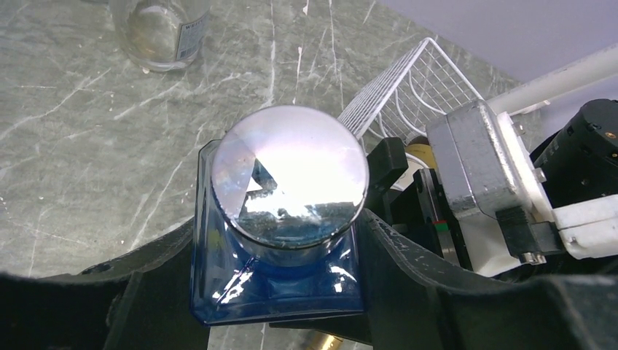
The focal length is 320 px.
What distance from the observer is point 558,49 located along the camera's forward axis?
0.623 meters

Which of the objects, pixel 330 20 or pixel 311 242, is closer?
pixel 311 242

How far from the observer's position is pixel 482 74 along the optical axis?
64.6 centimetres

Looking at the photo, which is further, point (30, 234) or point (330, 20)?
point (330, 20)

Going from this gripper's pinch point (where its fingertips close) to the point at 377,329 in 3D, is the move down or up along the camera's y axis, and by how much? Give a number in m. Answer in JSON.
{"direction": "down", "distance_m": 0.036}

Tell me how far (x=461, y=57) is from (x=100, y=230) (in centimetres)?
67.1

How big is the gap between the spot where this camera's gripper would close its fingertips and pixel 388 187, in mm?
63

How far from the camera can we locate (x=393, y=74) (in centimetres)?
33.9

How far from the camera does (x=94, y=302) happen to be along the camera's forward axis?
0.054m

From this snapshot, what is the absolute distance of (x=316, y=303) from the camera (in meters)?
0.096

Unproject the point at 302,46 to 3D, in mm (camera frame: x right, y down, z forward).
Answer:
(-9, -189, 455)

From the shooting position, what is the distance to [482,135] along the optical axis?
11.9 cm

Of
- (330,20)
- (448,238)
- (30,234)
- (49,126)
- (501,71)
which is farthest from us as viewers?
(501,71)

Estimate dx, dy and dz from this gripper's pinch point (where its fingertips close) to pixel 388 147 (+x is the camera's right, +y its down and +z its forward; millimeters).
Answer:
(50, -34, 24)

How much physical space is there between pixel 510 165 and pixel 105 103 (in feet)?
1.182

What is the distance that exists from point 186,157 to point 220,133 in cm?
4.8

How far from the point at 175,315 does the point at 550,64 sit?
844mm

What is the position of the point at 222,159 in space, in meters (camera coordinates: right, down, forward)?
(-0.021, -0.004, 0.078)

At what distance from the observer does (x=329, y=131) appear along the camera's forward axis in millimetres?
83

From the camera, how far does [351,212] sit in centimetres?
7.7

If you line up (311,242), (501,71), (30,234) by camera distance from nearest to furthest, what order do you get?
(311,242) < (30,234) < (501,71)

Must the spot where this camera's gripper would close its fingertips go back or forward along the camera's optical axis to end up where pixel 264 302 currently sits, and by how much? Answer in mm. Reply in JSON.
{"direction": "back", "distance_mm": 56}

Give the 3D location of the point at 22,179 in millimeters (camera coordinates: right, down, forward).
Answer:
(-257, 2, 279)

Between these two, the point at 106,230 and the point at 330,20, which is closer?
the point at 106,230

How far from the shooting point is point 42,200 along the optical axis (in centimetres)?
28.2

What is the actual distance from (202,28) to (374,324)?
0.319 metres

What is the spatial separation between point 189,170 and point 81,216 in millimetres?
108
